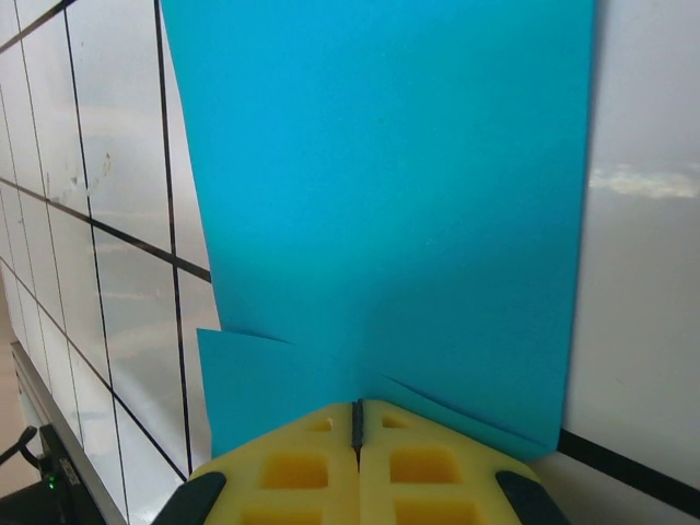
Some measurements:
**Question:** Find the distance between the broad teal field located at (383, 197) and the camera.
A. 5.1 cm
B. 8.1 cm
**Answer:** B.

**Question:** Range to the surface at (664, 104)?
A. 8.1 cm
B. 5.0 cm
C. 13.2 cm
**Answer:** B.

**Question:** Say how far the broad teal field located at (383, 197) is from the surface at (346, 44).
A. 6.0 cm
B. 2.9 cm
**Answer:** B.

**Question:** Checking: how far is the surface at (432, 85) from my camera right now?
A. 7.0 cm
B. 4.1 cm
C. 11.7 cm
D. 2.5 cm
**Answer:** A.

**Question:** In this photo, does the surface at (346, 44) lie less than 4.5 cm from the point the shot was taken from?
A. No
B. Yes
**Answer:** A.

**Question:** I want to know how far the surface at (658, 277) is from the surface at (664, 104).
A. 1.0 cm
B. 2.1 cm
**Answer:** B.

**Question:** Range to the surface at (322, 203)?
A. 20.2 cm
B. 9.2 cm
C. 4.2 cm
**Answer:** B.

